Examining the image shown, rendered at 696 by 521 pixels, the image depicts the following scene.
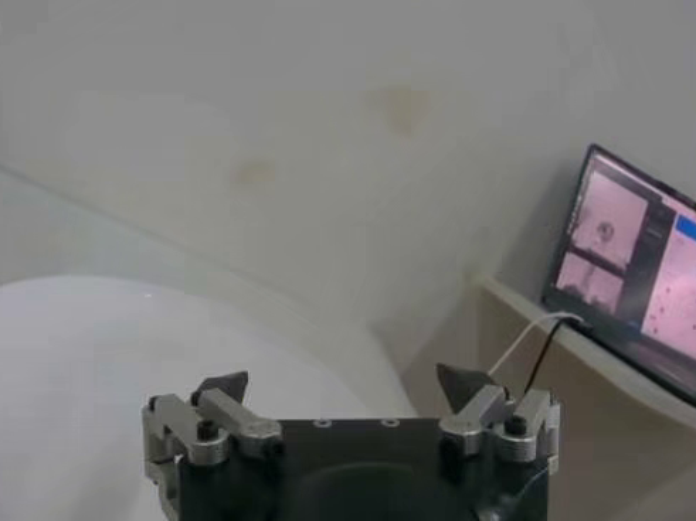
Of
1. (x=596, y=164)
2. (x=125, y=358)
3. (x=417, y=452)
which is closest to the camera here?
(x=417, y=452)

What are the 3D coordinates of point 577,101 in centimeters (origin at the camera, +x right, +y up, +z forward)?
(35.6, 24.7, 74.5)

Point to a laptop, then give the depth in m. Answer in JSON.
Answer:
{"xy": [661, 268], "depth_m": 0.746}

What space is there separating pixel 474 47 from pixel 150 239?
0.544 meters

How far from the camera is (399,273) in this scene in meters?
0.757

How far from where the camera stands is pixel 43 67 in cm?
60.1

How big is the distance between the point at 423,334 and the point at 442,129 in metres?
0.330

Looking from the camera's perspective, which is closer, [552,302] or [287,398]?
[287,398]

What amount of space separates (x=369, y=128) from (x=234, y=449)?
2.007 ft

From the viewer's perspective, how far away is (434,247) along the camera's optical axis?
75.8cm

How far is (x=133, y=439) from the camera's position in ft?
0.913

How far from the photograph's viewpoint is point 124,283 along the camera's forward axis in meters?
0.417

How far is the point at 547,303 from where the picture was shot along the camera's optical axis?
0.670 metres

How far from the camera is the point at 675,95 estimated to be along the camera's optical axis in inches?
30.34

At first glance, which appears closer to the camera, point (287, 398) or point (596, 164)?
point (287, 398)

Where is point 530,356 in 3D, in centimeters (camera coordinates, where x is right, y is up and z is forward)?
(21.8, -11.5, 56.8)

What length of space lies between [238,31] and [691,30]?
68.9 centimetres

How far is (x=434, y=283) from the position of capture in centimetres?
77.2
